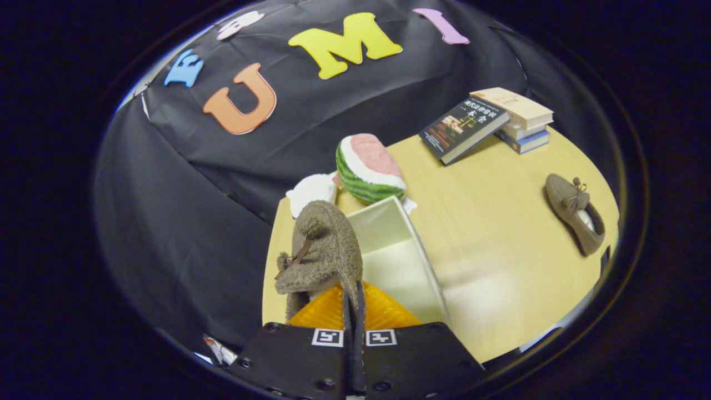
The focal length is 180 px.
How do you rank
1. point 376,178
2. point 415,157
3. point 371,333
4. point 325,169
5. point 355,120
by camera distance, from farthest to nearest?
point 325,169, point 355,120, point 415,157, point 376,178, point 371,333

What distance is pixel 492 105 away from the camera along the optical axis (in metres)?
0.328

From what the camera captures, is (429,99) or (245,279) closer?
(429,99)

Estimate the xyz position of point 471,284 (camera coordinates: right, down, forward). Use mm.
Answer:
(199, 169, 242)

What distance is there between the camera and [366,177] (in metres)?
0.392

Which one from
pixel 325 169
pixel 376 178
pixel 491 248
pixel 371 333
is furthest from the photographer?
pixel 325 169

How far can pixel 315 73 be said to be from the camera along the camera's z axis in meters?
0.461

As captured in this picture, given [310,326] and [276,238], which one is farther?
[276,238]

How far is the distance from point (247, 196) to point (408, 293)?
0.874m

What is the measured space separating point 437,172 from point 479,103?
315 mm

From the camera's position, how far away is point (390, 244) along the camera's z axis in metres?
0.352

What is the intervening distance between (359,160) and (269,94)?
1.647 ft

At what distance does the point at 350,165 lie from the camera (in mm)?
412

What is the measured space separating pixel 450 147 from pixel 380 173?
22.2 cm

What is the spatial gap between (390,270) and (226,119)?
33.41 inches

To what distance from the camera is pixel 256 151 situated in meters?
0.644

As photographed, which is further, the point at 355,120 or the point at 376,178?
the point at 355,120

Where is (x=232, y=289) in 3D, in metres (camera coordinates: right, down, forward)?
(-0.656, 0.507, 0.624)

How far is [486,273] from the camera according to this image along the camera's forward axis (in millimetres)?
240

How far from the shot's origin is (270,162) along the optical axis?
2.278ft

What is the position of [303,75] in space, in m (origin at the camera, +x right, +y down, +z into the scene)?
(-0.208, -0.531, 0.460)

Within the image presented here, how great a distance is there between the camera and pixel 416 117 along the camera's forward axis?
0.636 metres

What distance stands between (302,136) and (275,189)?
1.078 feet
